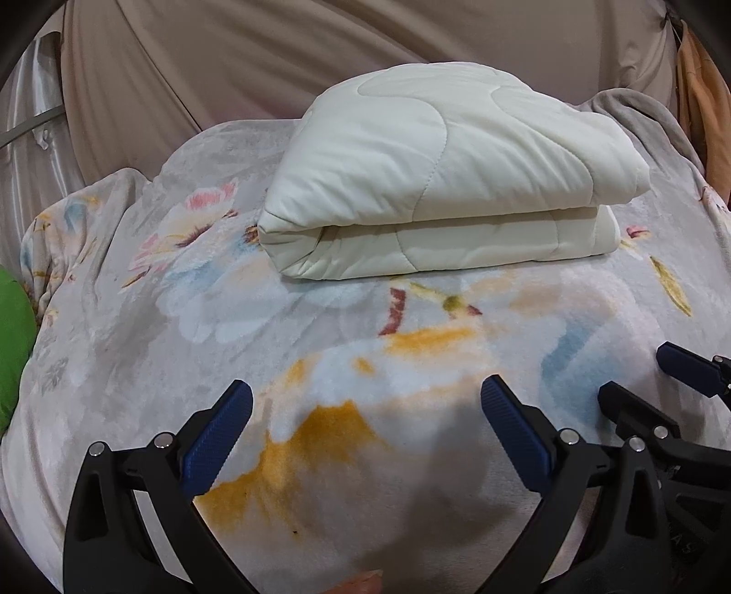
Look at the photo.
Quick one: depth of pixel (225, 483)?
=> 10 cm
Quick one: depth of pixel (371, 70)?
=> 38 cm
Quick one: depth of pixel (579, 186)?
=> 11 cm
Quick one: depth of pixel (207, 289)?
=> 19 cm
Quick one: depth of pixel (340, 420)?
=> 11 cm
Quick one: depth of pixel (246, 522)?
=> 9 cm
